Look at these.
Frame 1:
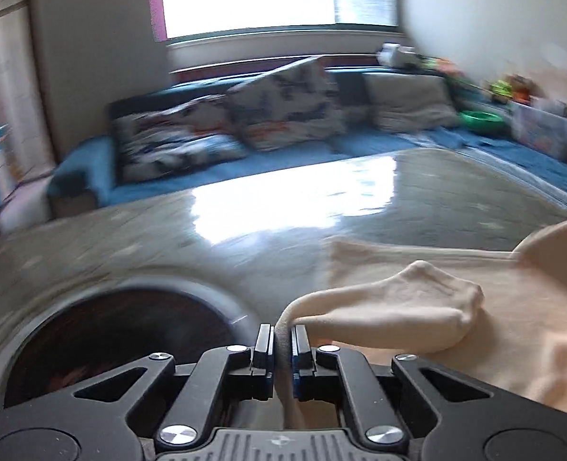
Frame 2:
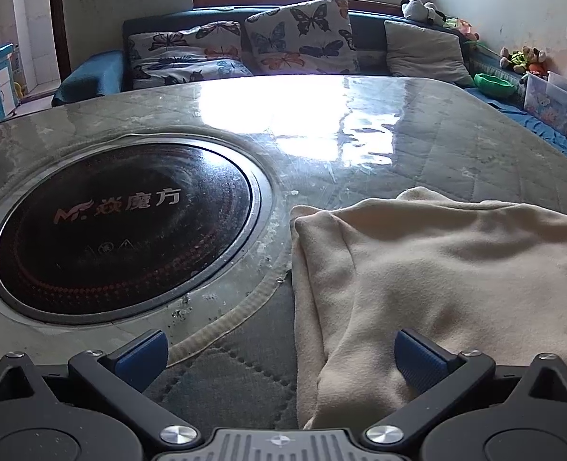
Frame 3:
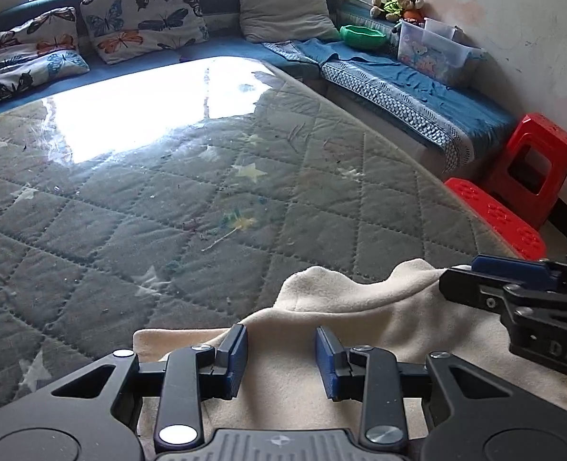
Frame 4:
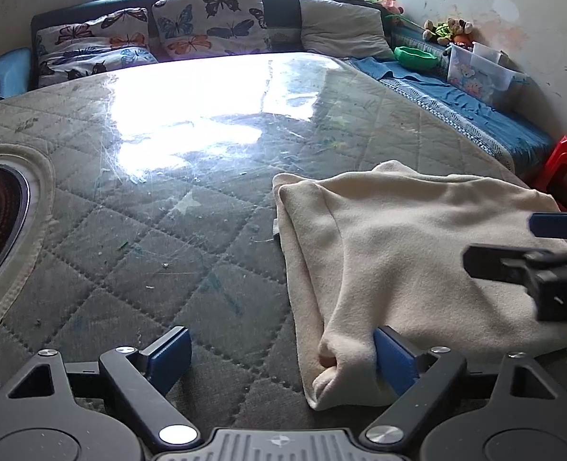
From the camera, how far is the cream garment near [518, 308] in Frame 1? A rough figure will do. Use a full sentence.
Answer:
The distance from the camera to the cream garment near [518, 308] in Frame 1 comes out to 0.2 m.
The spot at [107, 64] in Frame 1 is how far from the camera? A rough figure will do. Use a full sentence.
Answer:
The spot at [107, 64] in Frame 1 lies at roughly 1.7 m from the camera.
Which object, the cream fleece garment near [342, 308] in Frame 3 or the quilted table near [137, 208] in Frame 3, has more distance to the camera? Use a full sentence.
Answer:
Of the cream fleece garment near [342, 308] in Frame 3 and the quilted table near [137, 208] in Frame 3, the camera is farther from the quilted table.
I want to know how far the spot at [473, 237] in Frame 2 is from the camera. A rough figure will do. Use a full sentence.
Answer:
The distance between the lens and the spot at [473, 237] in Frame 2 is 0.2 m.
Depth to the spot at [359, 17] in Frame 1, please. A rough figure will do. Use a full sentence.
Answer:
The range from the camera to the spot at [359, 17] in Frame 1 is 2.7 m.
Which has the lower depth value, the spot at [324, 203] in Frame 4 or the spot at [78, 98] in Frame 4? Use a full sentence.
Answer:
In the comparison between the spot at [324, 203] in Frame 4 and the spot at [78, 98] in Frame 4, the closer to the camera is the spot at [324, 203] in Frame 4.
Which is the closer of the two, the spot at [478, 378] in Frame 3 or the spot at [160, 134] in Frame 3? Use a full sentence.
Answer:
Of the spot at [478, 378] in Frame 3 and the spot at [160, 134] in Frame 3, the lower depth value goes to the spot at [478, 378] in Frame 3.
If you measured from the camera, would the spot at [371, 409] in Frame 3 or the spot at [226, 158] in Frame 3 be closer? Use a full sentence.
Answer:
Looking at the spot at [371, 409] in Frame 3 and the spot at [226, 158] in Frame 3, the camera sits closer to the spot at [371, 409] in Frame 3.
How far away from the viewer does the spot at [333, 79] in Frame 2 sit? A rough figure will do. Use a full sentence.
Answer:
From where the picture was taken, the spot at [333, 79] in Frame 2 is about 0.6 m away.
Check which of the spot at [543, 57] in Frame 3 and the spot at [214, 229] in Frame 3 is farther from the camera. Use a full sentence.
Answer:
Of the pair the spot at [543, 57] in Frame 3 and the spot at [214, 229] in Frame 3, the one farther out is the spot at [543, 57] in Frame 3.
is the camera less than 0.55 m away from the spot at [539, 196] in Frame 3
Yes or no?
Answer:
no
